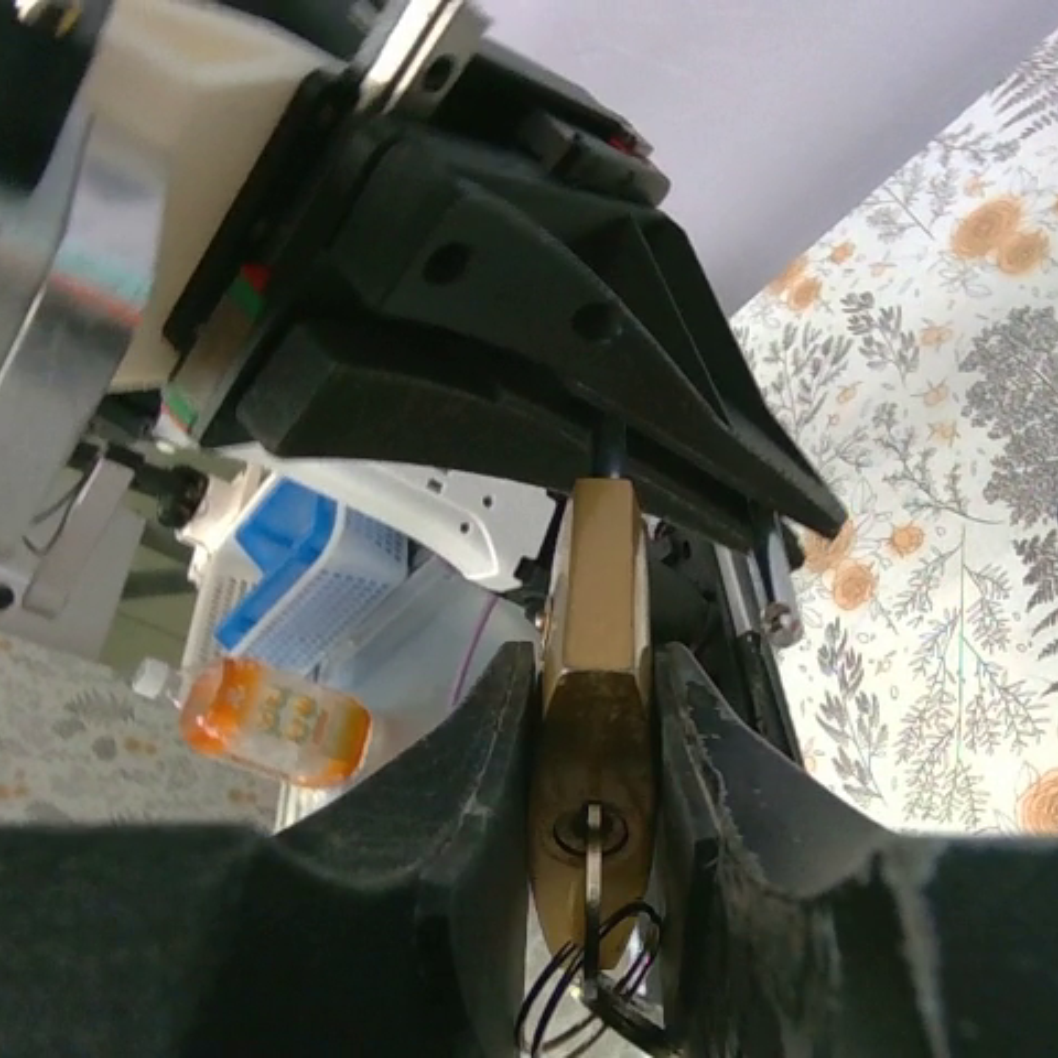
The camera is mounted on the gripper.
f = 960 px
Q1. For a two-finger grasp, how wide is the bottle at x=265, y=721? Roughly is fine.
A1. 9cm

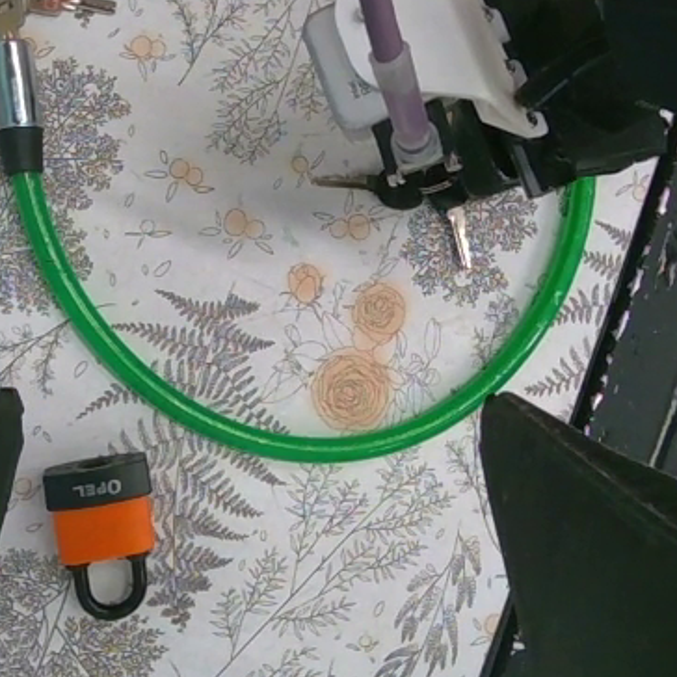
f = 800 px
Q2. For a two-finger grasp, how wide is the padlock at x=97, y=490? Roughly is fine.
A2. 4cm

